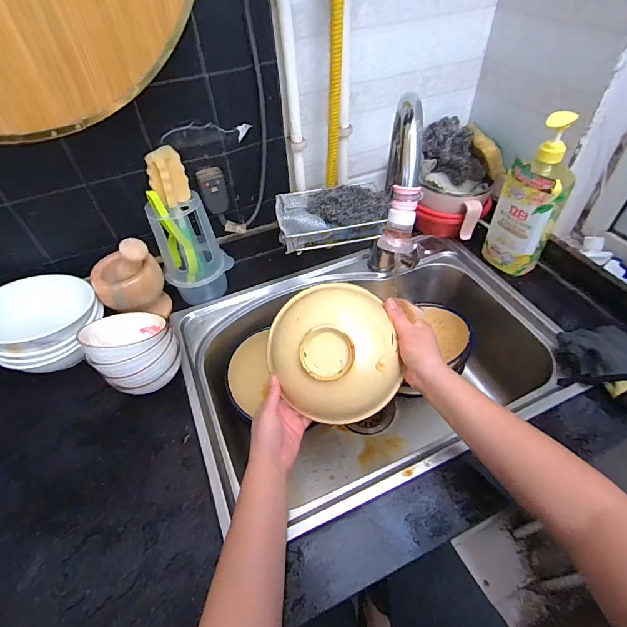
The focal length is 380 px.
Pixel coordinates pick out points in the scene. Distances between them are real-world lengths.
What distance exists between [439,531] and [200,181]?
600mm

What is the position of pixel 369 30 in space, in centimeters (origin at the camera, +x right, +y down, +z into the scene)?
(8.8, -44.4, 59.7)

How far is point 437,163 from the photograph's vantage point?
75.8 centimetres

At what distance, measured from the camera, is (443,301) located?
769 mm

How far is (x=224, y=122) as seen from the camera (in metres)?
0.606

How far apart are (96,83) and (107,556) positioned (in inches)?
21.10

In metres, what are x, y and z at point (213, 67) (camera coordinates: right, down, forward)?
(-0.145, -0.358, 0.554)

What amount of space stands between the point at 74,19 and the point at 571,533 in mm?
676

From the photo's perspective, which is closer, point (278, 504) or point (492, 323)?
point (278, 504)

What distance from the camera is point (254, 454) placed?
0.464 metres

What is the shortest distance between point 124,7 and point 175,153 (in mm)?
190

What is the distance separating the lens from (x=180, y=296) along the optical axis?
2.285 ft

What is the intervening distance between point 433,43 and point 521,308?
19.24 inches

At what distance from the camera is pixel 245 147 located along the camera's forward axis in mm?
642

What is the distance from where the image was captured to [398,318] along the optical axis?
506 mm

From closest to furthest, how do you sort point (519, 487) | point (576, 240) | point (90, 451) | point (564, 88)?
1. point (519, 487)
2. point (90, 451)
3. point (564, 88)
4. point (576, 240)

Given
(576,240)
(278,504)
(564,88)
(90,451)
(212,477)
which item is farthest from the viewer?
(576,240)

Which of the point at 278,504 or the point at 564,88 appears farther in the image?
the point at 564,88

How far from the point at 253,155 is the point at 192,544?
1.918 feet

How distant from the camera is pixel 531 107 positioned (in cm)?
66.8

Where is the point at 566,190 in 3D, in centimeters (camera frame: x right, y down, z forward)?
(38.7, -18.8, 58.2)

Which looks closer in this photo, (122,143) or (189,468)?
(189,468)

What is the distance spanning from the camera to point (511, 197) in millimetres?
632
